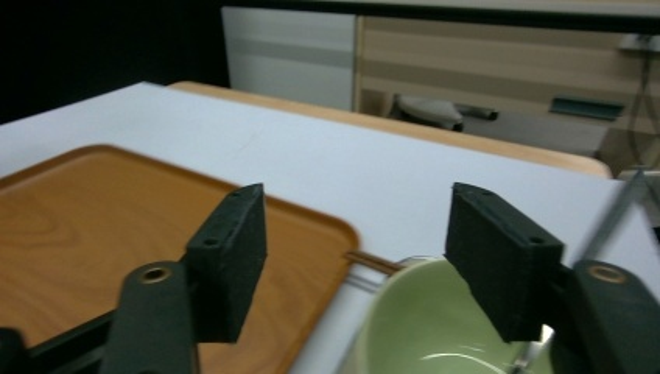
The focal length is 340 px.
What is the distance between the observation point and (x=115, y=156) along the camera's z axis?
1.349 ft

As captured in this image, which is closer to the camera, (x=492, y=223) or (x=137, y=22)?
(x=492, y=223)

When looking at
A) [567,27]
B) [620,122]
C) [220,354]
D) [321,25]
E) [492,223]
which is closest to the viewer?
[492,223]

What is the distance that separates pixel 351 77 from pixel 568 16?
2.741 feet

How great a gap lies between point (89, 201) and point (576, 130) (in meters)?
2.298

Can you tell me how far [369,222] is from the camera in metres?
0.316

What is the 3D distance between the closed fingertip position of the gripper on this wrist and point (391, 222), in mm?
211

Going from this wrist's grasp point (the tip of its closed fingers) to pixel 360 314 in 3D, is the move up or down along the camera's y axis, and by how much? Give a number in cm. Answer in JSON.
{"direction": "down", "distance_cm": 7.9}

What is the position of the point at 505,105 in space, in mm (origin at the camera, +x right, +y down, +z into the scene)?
(688, -321, 1307)

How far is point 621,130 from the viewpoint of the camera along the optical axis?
1171 millimetres

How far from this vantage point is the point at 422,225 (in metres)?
0.312

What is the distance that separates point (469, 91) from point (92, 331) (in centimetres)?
147.1

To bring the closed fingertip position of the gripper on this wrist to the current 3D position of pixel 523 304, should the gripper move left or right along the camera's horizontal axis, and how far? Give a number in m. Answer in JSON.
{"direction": "right", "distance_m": 0.033}

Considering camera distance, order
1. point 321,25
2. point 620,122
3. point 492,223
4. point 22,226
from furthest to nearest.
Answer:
point 321,25 → point 620,122 → point 22,226 → point 492,223

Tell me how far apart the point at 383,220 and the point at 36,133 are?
506 mm

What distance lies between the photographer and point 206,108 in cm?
56.1

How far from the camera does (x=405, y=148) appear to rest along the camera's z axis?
437mm

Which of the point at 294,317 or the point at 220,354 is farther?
the point at 294,317

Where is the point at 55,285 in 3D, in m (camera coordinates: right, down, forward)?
(-0.203, 0.073, 0.248)

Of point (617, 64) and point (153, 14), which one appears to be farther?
point (153, 14)

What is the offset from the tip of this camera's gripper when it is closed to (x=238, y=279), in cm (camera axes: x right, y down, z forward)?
(-2.9, 1.2, -3.6)

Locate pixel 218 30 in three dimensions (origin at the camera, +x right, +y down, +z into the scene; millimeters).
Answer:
(-503, -720, 1537)

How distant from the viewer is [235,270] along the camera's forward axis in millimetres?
73

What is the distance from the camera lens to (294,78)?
1.632m

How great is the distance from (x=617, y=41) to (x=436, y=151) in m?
1.064

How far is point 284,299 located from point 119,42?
1330 mm

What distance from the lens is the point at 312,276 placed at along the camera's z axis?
258 millimetres
